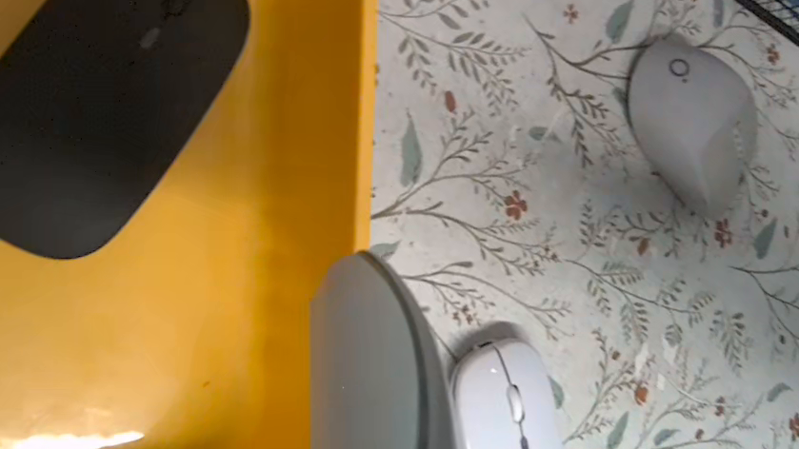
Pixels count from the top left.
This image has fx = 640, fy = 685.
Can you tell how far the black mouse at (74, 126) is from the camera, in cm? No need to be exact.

Somewhere near 19 cm.

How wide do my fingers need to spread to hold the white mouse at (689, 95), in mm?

Close to 79 mm.

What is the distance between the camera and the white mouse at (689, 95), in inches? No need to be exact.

It's 14 in away.

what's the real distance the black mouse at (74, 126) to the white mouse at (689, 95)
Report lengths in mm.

Looks like 302 mm.

